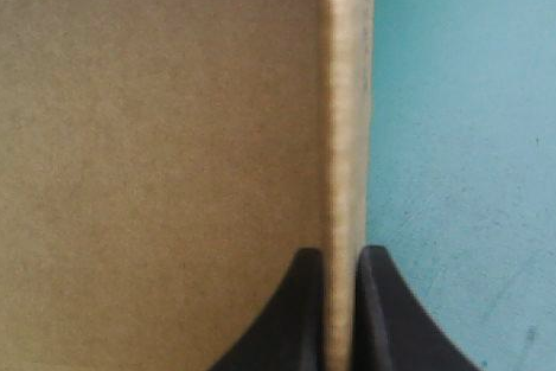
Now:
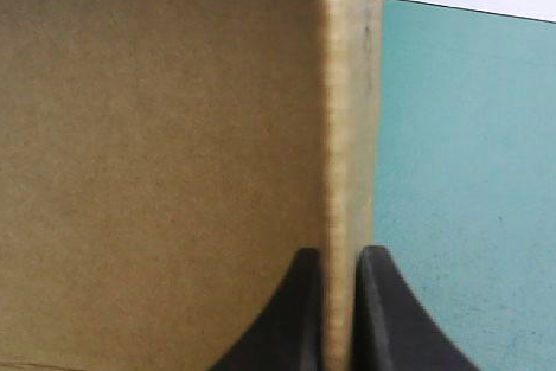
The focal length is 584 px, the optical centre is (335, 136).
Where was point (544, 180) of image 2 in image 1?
out of view
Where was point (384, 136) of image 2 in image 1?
[428, 44]
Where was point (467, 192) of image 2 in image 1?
[507, 109]
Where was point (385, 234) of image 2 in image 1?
[416, 141]
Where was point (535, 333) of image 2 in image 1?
[555, 255]
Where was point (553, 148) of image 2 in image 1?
out of view
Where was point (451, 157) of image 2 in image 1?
[495, 71]
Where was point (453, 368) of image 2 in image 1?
on the gripper
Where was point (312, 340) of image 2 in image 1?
on the gripper
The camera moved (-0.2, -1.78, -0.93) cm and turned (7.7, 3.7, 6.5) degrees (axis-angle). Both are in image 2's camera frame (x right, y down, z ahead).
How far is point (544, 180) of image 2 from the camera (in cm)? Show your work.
Same point in image 1: out of view, so can't triangulate
Estimated depth ≈ 48.5 cm
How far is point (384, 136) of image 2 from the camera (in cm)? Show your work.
Same point in image 1: (428, 44)
Lens distortion: small
Without the rotation = (428, 44) rotated by (-7.7, -3.7, -6.5) degrees = (382, 116)
Disparity in y = 116 − 136 = -20 px
Pixels from centre = 116 − 136 = -20 px
Depth = (focal length × move down − pixels from centre × move ahead) ÷ disparity = (584 × (-1.78) − (-20) × (-0.93)) ÷ (-20) = (-1039.52 − 18.6) ÷ (-20) = -1058.12 ÷ (-20) = 52.9 cm
